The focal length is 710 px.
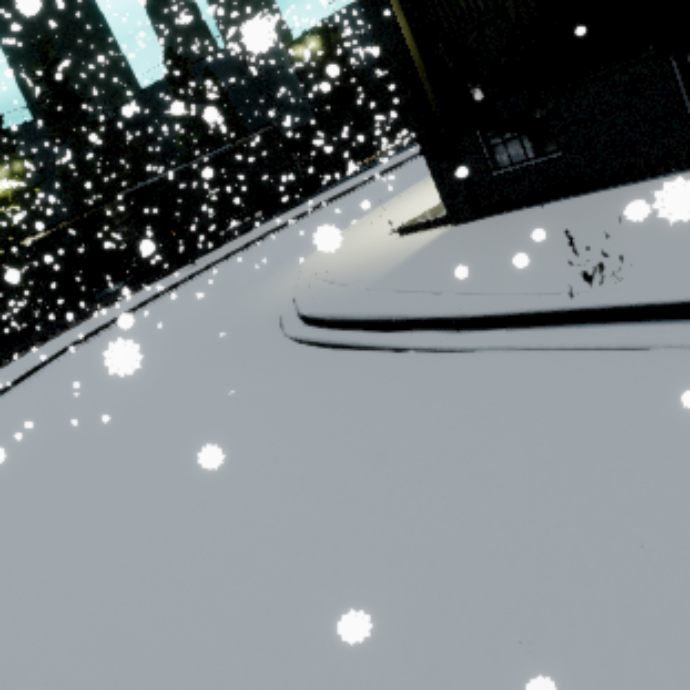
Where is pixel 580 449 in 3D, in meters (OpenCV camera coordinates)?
(1.63, 0.75, 5.49)

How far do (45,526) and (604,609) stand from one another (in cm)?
678

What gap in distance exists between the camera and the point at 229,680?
14.5 ft

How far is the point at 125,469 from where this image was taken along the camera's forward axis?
30.5 feet

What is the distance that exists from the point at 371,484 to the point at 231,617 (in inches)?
67.0

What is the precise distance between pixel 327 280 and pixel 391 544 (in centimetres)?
985

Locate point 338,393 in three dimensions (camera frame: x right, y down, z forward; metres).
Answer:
(-0.13, 0.59, 8.72)

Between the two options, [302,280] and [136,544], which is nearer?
[136,544]

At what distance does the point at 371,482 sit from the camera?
245 inches

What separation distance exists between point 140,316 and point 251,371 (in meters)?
16.6

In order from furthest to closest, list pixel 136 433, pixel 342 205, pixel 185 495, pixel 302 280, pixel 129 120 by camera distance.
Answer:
pixel 129 120, pixel 342 205, pixel 302 280, pixel 136 433, pixel 185 495

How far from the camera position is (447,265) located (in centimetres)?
1152

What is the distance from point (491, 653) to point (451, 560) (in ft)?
2.95

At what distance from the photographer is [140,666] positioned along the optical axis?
192 inches

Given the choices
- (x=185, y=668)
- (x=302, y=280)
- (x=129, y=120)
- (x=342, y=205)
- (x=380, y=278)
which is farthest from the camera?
(x=129, y=120)

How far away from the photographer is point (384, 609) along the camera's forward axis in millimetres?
4559

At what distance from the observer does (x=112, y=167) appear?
4604 centimetres

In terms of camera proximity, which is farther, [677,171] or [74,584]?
[677,171]

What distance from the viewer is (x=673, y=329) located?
660cm

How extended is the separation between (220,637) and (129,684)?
0.70m

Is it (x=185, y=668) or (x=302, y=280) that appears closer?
(x=185, y=668)

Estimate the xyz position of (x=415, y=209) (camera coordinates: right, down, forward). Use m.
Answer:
(1.73, -3.56, 19.20)

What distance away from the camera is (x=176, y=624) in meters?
5.24
